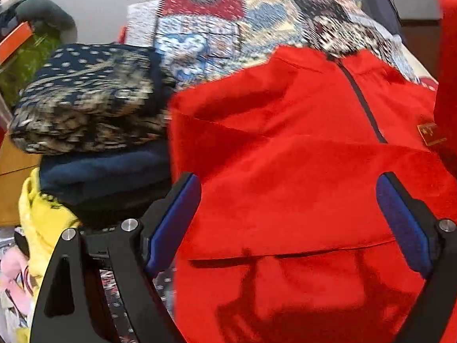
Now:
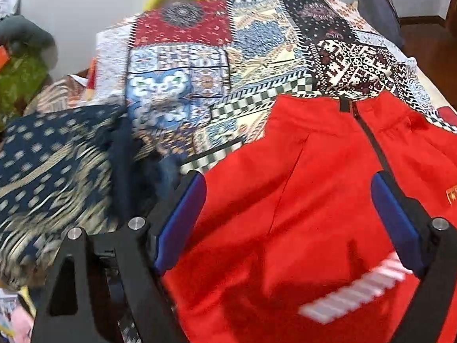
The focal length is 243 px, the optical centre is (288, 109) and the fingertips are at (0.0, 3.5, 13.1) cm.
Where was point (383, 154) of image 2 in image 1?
[360, 90]
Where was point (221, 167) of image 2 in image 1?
[224, 80]
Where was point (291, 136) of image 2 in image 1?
[283, 69]
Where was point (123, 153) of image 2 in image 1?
[155, 74]
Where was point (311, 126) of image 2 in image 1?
[300, 65]
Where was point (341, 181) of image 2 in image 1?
[323, 101]
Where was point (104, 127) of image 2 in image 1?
[142, 53]
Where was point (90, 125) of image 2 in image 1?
[131, 50]
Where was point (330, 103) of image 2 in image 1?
[317, 53]
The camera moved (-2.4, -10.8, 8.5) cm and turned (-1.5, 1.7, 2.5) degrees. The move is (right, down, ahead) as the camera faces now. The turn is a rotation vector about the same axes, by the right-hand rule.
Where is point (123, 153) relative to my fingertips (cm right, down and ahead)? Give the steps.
Same point in image 1: (155, 74)
Lens distortion: too large to triangulate
Estimated depth ~ 19.9 cm
Right of the camera ~ -16.4 cm
Down from the camera ~ 4.4 cm
From the fingertips = (right, down, depth) - fingertips = (-16.4, 4.4, 19.9) - (0.0, 3.5, 13.1) = (-16.4, 0.9, 6.8) cm
Would closing now pinch that exact spot? no
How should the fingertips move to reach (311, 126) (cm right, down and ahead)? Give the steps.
Same point in image 1: (300, 65)
Lens distortion: small
With the camera's turn undone = (300, 65) rotated by (1.5, -1.7, -2.5) degrees = (291, 58)
Disparity in y = 58 - 126 = -68 px
Pixels from centre = 58 - 109 = -51 px
Depth = (focal length * move down - pixels from centre * move ahead) / disparity = (243 * (-10.8) - (-51) * 8.5) / (-68) = (-2624.4 - (-433.5)) / (-68) = -2190.9 / (-68) = 32.2 cm
Right of the camera = (x - centre x) * depth / focal length = (311 - 288) * 32.2 / 243 = 3.0 cm
Down from the camera = (y - centre y) * depth / focal length = (126 - 109) * 32.2 / 243 = 2.3 cm
From the fingertips = (right, down, depth) - fingertips = (3.0, 2.3, 32.2) - (0.0, 3.5, 13.1) = (3.0, -1.2, 19.1) cm
Would closing now pinch that exact spot? no
